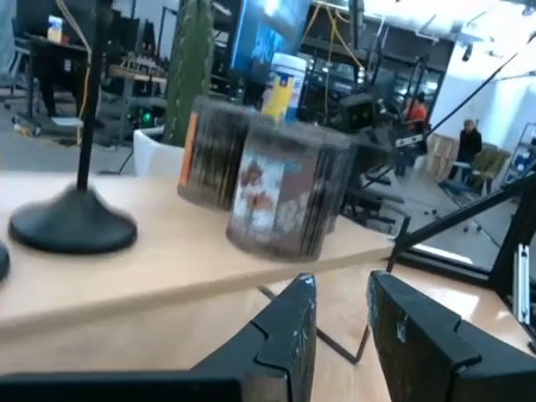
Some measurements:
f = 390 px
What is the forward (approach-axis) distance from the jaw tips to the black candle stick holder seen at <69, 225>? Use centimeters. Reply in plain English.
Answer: To be level with the black candle stick holder seen at <69, 225>, the gripper must still advance 10.8 centimetres.
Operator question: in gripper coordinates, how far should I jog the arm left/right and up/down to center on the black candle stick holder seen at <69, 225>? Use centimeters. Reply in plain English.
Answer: The alignment correction needed for the black candle stick holder seen at <69, 225> in gripper coordinates is 14.5 centimetres left and 2.4 centimetres down.
